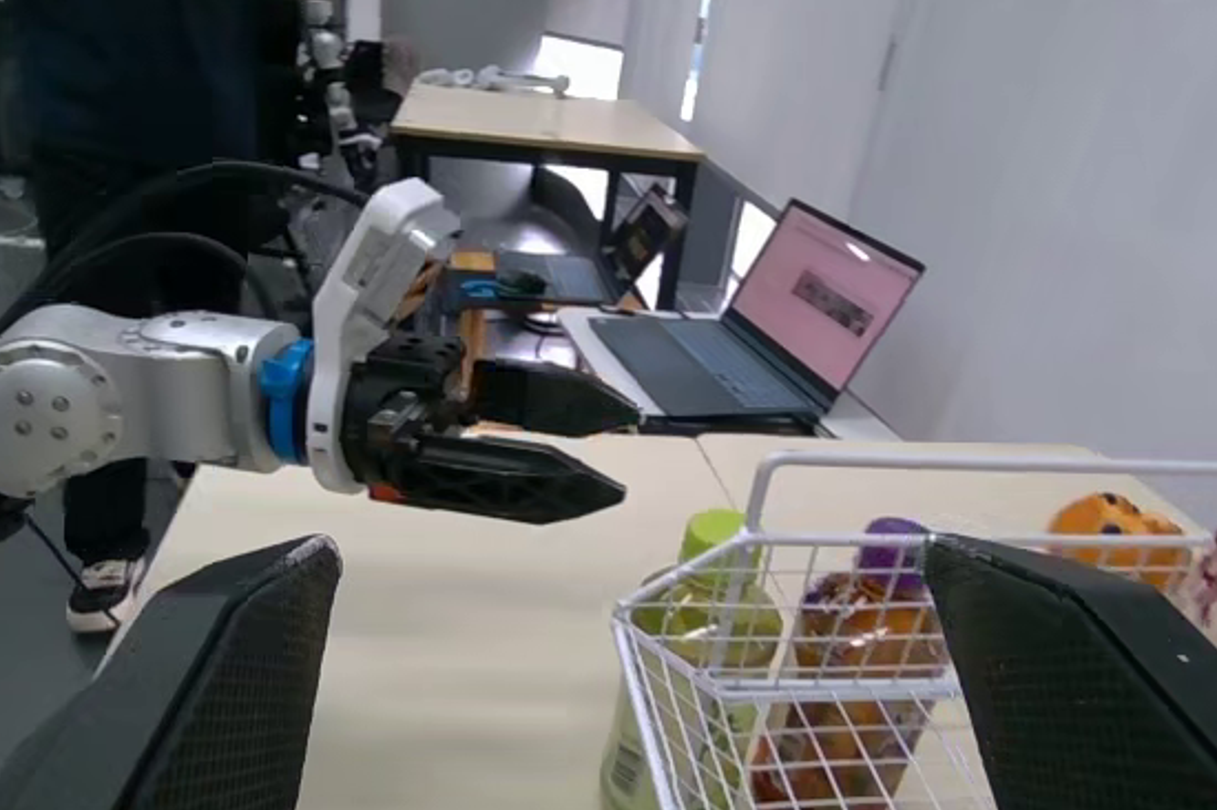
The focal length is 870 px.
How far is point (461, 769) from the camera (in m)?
0.410
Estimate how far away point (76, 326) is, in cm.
31.7
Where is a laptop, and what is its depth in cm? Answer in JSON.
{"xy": [824, 288], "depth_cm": 116.2}
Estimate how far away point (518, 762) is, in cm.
41.7
